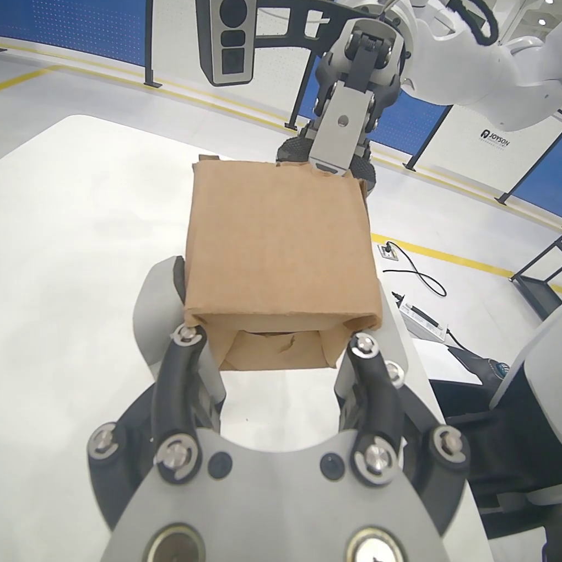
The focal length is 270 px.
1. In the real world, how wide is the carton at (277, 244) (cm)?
7.4 cm
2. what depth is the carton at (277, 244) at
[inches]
4.1 in
